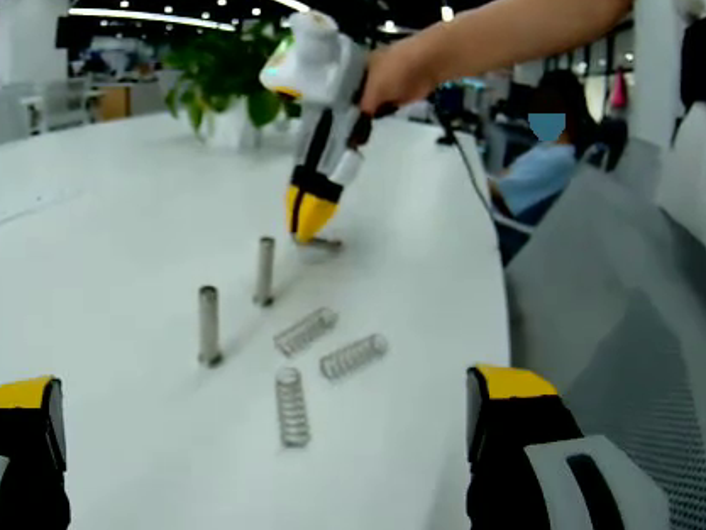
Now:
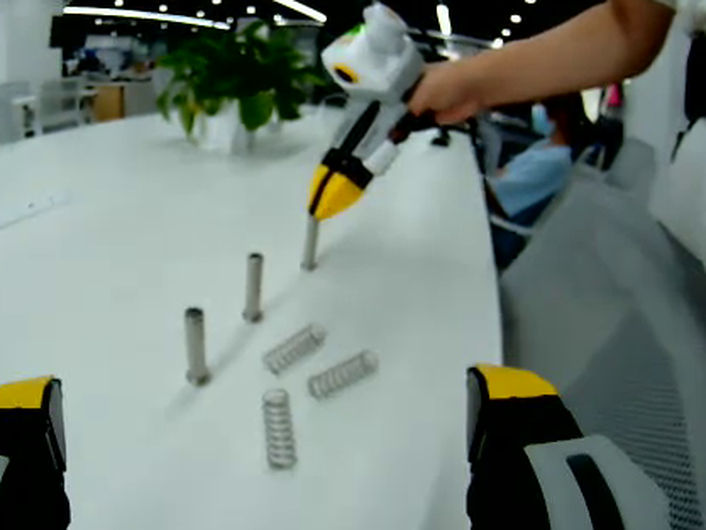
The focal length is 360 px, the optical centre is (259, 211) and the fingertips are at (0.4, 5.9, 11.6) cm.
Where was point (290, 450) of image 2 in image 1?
[303, 429]
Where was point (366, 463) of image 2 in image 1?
[378, 442]
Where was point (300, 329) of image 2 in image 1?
[311, 312]
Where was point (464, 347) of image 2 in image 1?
[471, 333]
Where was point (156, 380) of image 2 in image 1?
[166, 362]
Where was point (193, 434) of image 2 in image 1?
[205, 413]
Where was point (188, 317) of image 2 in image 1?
[202, 295]
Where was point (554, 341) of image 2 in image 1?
[559, 330]
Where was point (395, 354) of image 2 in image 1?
[404, 339]
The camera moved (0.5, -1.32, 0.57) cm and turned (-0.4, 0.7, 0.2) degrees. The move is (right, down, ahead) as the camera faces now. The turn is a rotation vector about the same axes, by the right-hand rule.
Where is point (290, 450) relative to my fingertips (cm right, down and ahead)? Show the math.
Match in image 1: (303, 429)
Lens distortion: too large to triangulate
Estimated depth ≈ 17.1 cm
Right of the camera ≈ 1.8 cm
Down from the camera ≈ 13.6 cm
From the fingertips = (right, down, depth) - fingertips = (1.8, 13.6, 17.1) - (0.4, 5.9, 11.6) = (1.4, 7.7, 5.5) cm
Is that point where the fingertips would close? no
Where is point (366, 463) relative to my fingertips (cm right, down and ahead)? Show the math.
Match in image 1: (378, 442)
Lens distortion: too large to triangulate
Estimated depth ≈ 16.1 cm
Right of the camera ≈ 6.1 cm
Down from the camera ≈ 14.3 cm
From the fingertips = (right, down, depth) - fingertips = (6.1, 14.3, 16.1) - (0.4, 5.9, 11.6) = (5.7, 8.4, 4.5) cm
Is that point where the fingertips would close? no
